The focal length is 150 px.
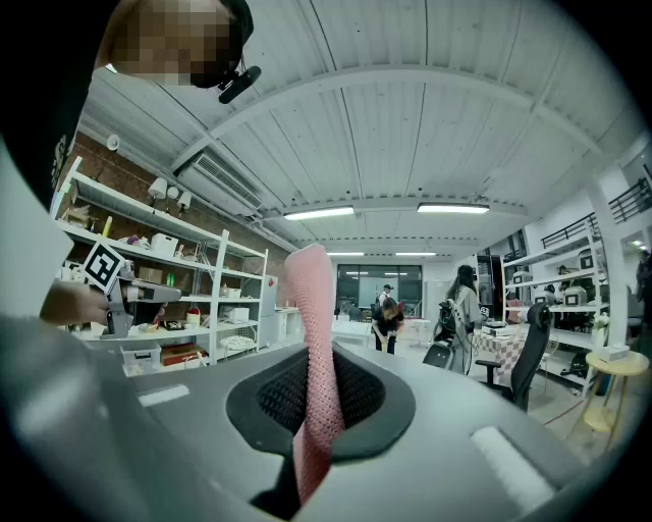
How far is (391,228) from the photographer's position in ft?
11.787

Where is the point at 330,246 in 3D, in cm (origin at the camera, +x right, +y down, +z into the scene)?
(14.4, -57.3, 485.9)

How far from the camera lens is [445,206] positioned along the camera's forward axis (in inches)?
71.05

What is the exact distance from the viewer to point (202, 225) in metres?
2.184

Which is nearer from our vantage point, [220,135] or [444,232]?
[220,135]

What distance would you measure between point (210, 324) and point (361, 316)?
4512mm

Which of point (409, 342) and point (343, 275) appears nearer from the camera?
point (409, 342)

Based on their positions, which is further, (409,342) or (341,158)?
(409,342)

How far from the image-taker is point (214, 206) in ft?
7.285

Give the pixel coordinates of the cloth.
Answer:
(314, 335)

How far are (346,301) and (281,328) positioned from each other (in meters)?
2.706

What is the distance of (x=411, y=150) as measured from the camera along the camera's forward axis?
145.1 cm

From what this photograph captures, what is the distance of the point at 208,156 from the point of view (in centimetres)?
139.8

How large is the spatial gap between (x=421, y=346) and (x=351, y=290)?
115.89 inches

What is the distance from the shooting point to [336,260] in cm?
571.1

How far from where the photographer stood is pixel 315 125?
130.3 cm

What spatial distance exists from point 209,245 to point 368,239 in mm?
3891

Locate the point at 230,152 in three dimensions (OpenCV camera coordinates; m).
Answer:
(-1.225, -1.439, 1.536)
